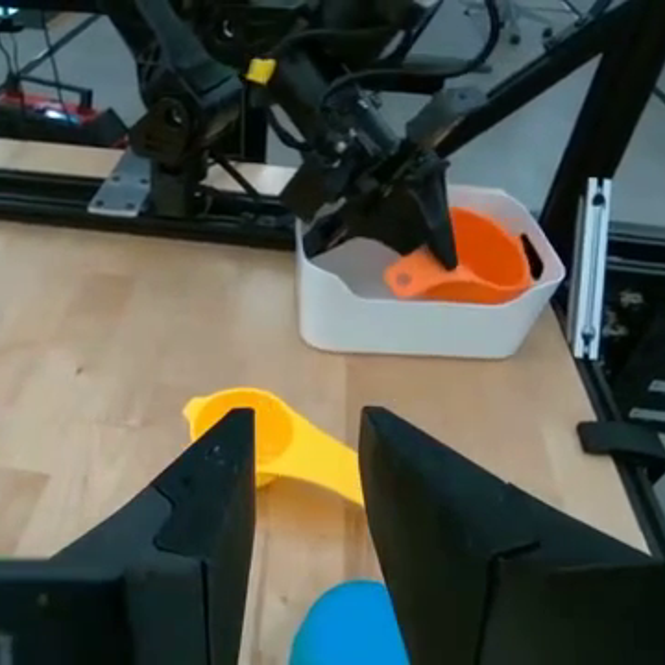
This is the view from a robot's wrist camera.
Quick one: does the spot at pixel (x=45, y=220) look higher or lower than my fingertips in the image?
higher
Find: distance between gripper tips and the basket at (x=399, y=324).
14.4 in
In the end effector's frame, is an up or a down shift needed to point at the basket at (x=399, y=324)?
down
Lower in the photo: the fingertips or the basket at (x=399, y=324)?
the fingertips
